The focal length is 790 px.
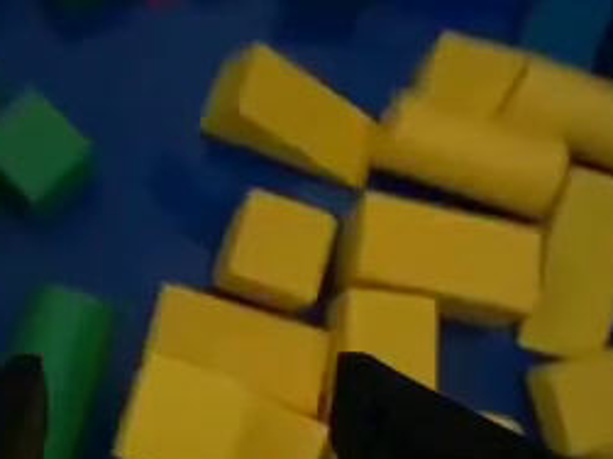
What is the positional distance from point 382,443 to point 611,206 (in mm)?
234

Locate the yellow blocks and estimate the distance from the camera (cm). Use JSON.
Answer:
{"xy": [443, 257], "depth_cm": 27.7}

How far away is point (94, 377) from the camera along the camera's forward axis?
24.7cm

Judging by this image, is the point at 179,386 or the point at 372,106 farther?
the point at 372,106

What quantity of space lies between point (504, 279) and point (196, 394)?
4.47 inches

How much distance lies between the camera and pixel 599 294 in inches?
11.93

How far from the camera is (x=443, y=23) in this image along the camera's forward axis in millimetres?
338

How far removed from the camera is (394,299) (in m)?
0.269

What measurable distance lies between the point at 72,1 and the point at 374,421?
0.250m

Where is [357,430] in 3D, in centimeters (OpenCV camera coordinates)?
(0.6, 2.5, 10.1)

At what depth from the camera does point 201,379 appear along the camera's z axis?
0.736ft

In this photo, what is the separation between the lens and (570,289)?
0.988 ft

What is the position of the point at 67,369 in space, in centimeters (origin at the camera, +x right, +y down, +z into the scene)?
(-7.5, 4.4, 23.8)

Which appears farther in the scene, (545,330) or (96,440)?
(545,330)

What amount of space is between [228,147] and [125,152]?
0.127ft

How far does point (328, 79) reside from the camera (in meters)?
0.319

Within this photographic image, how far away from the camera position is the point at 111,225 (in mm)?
279

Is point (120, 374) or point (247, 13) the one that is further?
point (247, 13)
